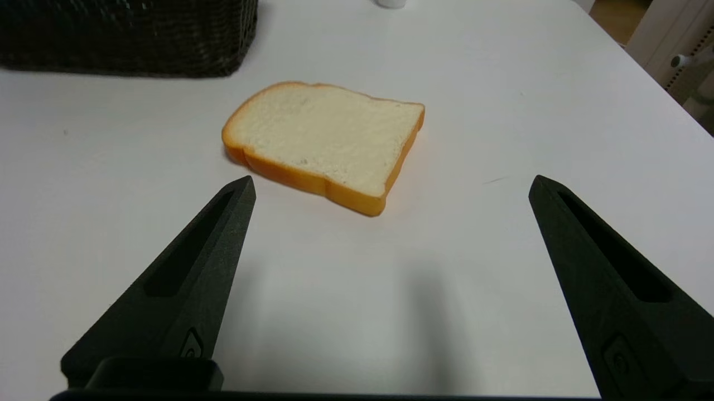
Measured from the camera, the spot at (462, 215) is 246 millimetres away.
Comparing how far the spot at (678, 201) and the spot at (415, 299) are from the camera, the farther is the spot at (678, 201).
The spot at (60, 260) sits 209 millimetres from the camera.
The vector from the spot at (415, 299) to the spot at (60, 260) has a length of 206 millimetres.
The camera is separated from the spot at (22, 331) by 181 millimetres.
